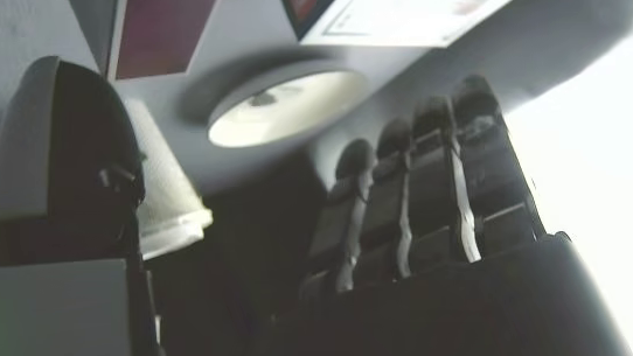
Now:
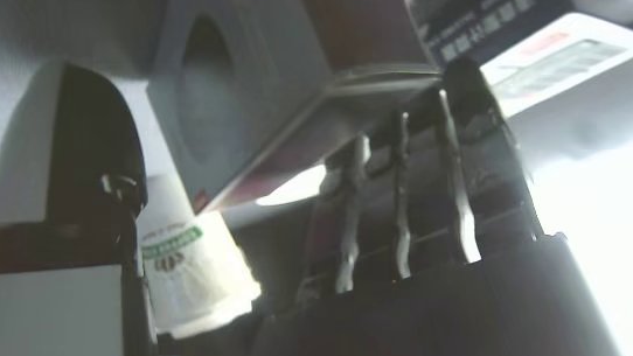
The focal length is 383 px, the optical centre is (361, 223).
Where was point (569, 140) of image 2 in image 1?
[527, 75]
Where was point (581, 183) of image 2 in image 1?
[541, 119]
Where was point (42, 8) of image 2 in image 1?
out of view
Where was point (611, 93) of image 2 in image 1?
[565, 22]
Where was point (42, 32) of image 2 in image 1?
out of view
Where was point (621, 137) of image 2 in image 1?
[577, 67]
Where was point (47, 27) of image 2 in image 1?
out of view
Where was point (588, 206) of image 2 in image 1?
[548, 141]
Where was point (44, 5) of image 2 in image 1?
out of view
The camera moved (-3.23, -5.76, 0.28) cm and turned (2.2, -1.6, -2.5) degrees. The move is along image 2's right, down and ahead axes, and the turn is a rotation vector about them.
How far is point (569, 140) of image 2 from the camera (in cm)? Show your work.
Same point in image 1: (527, 75)
Lens distortion: small
With the camera's turn undone = (527, 75) rotated by (-2.2, 1.6, 2.5) degrees = (543, 97)
Disparity in y = 97 - 140 = -43 px
Pixels from centre = 97 - 223 = -126 px
Depth = (focal length * move down - pixels from centre * move ahead) / disparity = (383 * (-5.76) - (-126) * 0.28) / (-43) = (-2206.08 - (-35.28)) / (-43) = -2170.8 / (-43) = 50.5 cm
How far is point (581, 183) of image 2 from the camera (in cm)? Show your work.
Same point in image 1: (541, 119)
Lens distortion: small
With the camera's turn undone = (541, 119) rotated by (-2.2, 1.6, 2.5) degrees = (557, 141)
Disparity in y = 141 - 183 = -42 px
Pixels from centre = 141 - 223 = -82 px
Depth = (focal length * move down - pixels from centre * move ahead) / disparity = (383 * (-5.76) - (-82) * 0.28) / (-42) = (-2206.08 - (-22.96)) / (-42) = -2183.12 / (-42) = 52.0 cm
